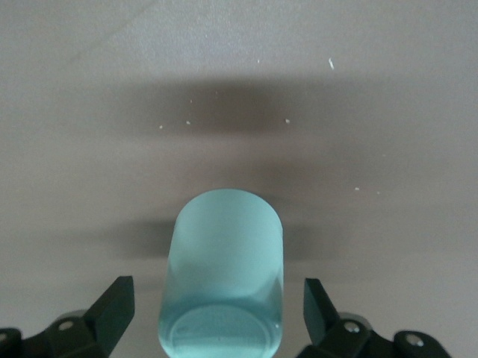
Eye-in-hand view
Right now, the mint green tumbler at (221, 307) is 5 centimetres from the gripper tips.
